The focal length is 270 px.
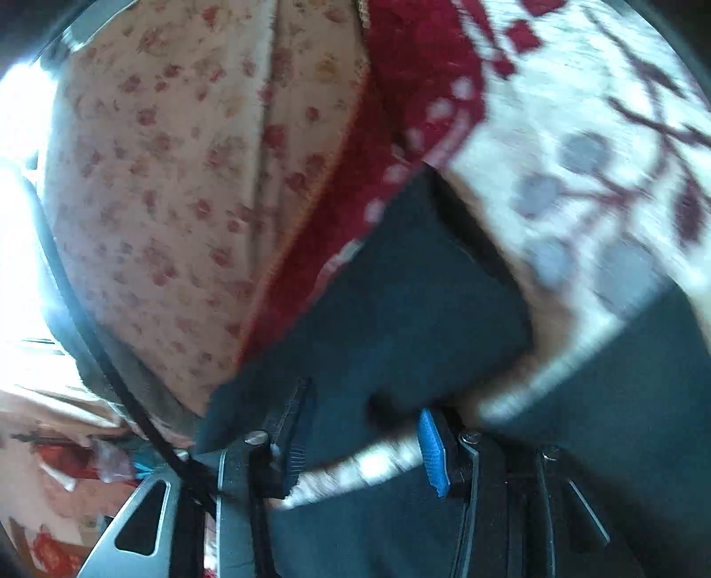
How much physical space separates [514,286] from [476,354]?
2.9 centimetres

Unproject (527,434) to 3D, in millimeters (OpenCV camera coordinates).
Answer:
(61, 42, 78)

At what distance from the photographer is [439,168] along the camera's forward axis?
0.447ft

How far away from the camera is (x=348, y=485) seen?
0.486 ft

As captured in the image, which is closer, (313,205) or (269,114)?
(269,114)

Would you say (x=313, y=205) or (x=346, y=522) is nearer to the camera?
(x=346, y=522)

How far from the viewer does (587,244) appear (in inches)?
2.74

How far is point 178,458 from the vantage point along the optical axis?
0.190 feet

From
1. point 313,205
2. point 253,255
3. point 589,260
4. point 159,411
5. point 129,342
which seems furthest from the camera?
point 159,411

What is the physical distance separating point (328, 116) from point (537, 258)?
218 millimetres

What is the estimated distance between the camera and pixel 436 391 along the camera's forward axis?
3.78 inches

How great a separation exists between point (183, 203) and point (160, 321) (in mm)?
217

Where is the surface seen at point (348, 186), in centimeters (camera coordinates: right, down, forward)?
(-0.8, -11.2, 22.0)

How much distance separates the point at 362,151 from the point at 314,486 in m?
0.270

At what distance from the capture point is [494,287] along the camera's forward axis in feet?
0.284

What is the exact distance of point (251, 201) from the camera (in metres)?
0.250

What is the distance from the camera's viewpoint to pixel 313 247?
0.258 m
